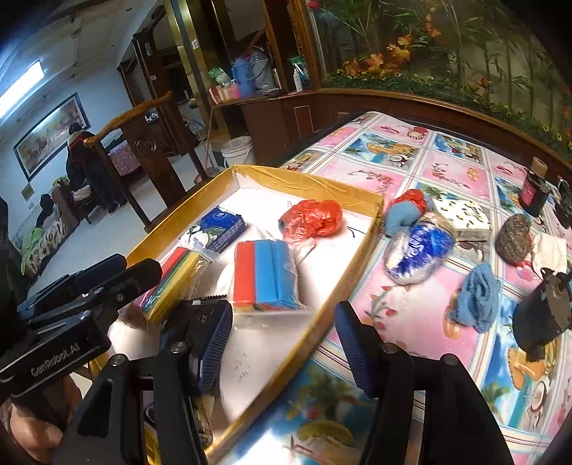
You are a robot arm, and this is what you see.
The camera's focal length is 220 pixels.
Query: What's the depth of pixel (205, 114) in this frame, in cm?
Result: 187.5 cm.
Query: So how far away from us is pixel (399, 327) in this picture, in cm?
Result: Roughly 15.7 cm from the viewpoint.
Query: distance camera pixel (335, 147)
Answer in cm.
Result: I'd say 38.3 cm.
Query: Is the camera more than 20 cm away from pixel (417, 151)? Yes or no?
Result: Yes.
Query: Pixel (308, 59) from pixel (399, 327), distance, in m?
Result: ~1.515 m
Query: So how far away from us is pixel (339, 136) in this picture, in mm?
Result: 412 mm or so.
